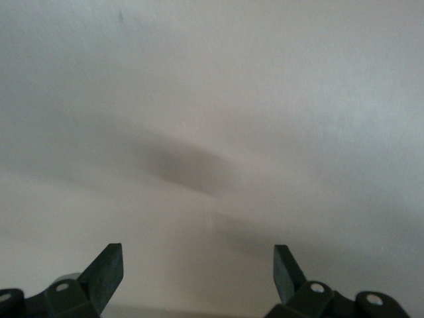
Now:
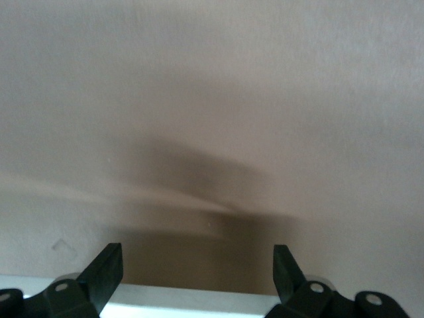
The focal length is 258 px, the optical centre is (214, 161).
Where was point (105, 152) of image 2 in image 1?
[166, 306]
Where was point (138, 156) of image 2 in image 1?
[191, 309]
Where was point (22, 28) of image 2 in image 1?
[127, 235]
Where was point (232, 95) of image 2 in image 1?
[262, 281]
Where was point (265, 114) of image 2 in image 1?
hidden
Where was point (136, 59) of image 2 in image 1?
[202, 258]
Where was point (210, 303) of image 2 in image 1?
out of view
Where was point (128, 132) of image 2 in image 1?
[186, 295]
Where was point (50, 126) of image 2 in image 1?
[128, 288]
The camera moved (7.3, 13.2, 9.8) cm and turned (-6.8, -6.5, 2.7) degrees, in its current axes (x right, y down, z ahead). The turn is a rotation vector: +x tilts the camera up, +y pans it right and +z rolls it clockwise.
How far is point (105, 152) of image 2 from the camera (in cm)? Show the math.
Same point in image 1: (166, 306)
Lens distortion: small
With the camera's turn undone = (166, 306) rotated by (6.8, 6.5, -2.7) degrees = (203, 268)
Parallax in y = 268 - 152 = 116 px
Pixels from centre = 268 - 161 = 107 px
Depth = (focal length * move down - pixels from centre * move ahead) / parallax = (258 * 13.2 - 107 * 9.8) / 116 = (3405.6 - 1048.6) / 116 = 2357 / 116 = 20.3 cm
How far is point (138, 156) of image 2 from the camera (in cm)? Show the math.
Same point in image 1: (191, 309)
Lens distortion: small
With the camera's turn undone = (191, 309) rotated by (6.8, 6.5, -2.7) degrees = (227, 271)
Parallax in y = 271 - 156 = 115 px
Pixels from centre = 271 - 161 = 110 px
Depth = (focal length * move down - pixels from centre * move ahead) / parallax = (258 * 13.2 - 110 * 9.8) / 115 = (3405.6 - 1078) / 115 = 2327.6 / 115 = 20.2 cm
